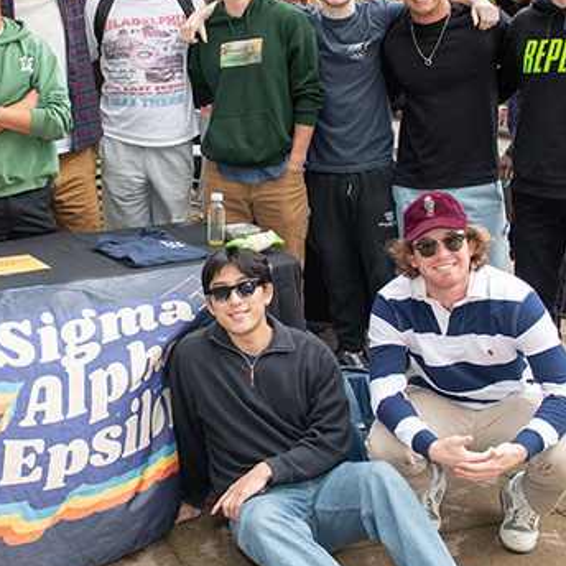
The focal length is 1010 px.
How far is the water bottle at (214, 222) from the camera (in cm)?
430.1
